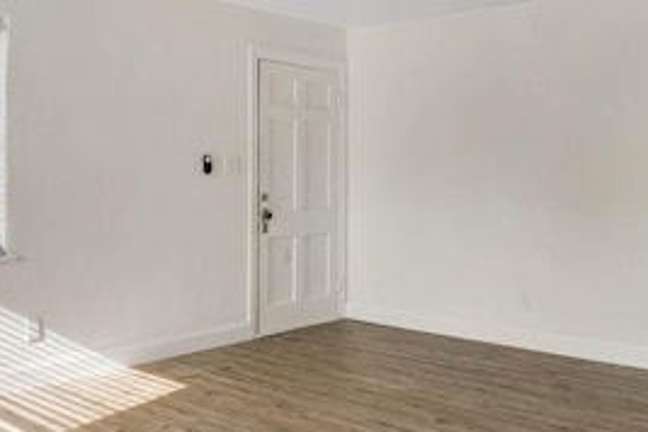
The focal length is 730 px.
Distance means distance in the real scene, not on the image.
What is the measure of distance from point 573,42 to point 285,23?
224 cm

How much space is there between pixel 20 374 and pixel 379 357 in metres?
2.40

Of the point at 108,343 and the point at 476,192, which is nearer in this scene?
the point at 108,343

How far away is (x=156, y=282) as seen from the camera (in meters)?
5.08

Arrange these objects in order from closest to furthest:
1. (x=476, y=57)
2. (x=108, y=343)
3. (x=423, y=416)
(x=423, y=416) → (x=108, y=343) → (x=476, y=57)

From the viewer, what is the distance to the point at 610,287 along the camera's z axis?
17.1 feet

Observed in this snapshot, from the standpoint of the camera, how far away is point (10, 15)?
419 cm

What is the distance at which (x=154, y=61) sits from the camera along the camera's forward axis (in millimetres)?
4972

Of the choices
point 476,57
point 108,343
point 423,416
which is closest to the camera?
point 423,416

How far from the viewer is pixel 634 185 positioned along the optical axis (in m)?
5.11

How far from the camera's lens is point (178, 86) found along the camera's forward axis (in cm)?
515

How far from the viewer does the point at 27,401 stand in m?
4.15

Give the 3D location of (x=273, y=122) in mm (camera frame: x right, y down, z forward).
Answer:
(-428, -770, 5901)

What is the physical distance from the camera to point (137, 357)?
495cm

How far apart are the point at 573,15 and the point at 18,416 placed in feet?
14.8

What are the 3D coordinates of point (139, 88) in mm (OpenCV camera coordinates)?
(-1273, -878, 4894)

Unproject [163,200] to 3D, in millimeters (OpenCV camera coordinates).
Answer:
(-1145, -117, 5101)

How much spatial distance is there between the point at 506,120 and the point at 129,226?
295 centimetres

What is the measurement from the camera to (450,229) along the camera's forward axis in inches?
236

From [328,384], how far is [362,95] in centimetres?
287

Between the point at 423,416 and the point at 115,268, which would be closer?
the point at 423,416

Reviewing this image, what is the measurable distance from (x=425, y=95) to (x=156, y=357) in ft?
9.90

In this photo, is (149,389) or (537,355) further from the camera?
(537,355)
